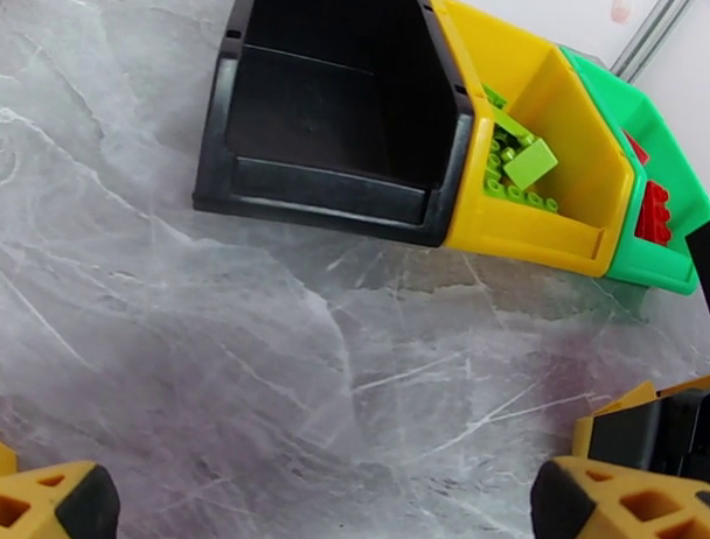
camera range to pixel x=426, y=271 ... 26.2 cm
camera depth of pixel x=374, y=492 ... 18.9 cm
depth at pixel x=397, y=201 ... 22.5 cm
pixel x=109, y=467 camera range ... 15.6 cm
